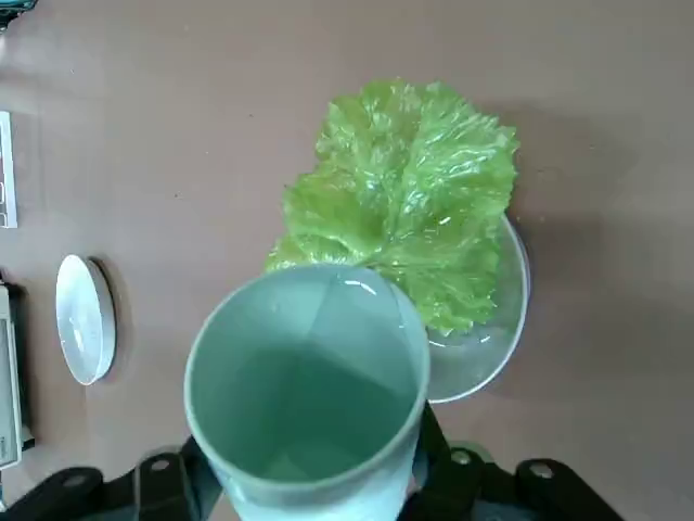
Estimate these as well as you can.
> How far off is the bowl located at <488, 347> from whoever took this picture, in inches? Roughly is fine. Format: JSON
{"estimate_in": 8}
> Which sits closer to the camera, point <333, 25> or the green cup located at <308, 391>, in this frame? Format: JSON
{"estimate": "green cup located at <308, 391>"}
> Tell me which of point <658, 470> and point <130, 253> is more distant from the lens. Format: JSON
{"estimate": "point <130, 253>"}
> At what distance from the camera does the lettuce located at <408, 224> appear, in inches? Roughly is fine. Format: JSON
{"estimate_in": 8}
